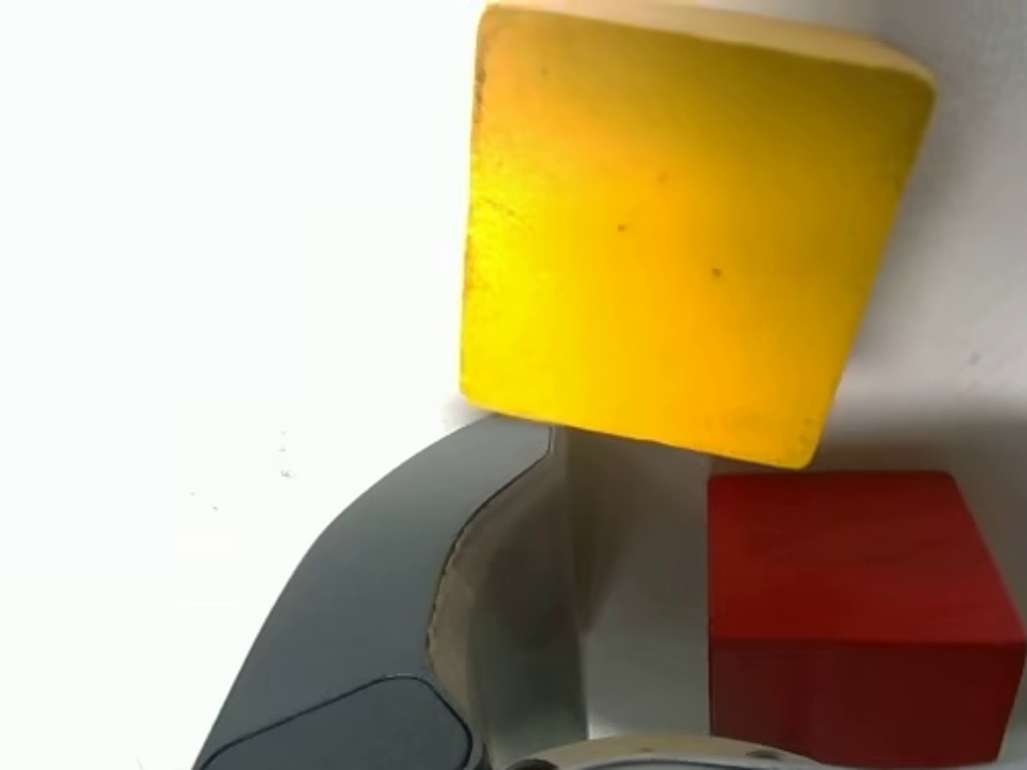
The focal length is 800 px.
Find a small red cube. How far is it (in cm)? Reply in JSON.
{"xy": [861, 612], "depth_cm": 10.6}
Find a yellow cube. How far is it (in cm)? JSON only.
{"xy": [676, 226], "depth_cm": 7.7}
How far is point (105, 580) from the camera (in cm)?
17.8
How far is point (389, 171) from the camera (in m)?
0.117
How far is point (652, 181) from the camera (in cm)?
7.5
